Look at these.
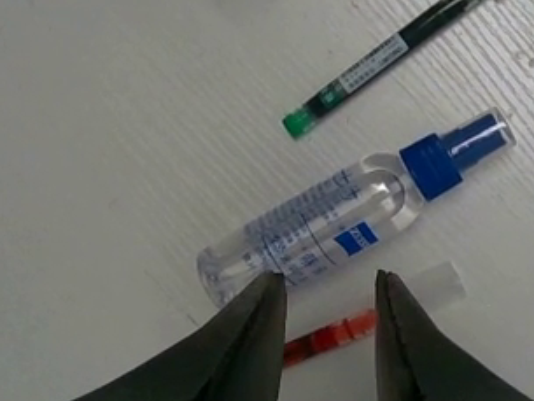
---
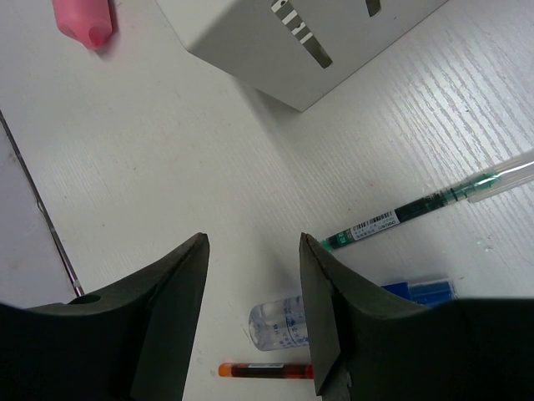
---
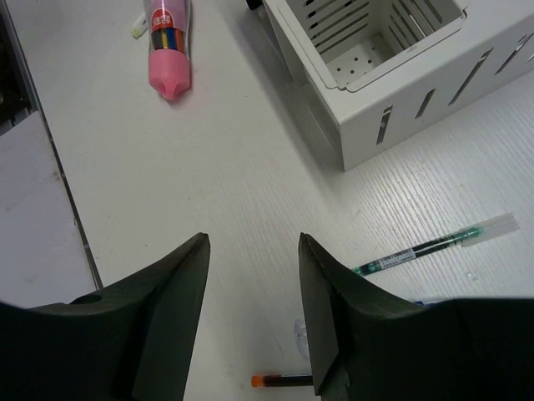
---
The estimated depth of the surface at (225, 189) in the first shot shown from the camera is 297 mm.
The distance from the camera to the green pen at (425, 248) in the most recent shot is 278 mm.
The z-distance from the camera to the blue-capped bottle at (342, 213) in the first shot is 264 mm.
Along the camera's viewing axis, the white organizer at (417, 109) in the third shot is 224 mm out.
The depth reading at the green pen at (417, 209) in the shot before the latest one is 195 mm.
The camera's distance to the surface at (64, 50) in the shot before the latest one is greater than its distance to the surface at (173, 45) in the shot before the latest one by 54 mm.
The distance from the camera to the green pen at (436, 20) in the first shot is 265 mm.
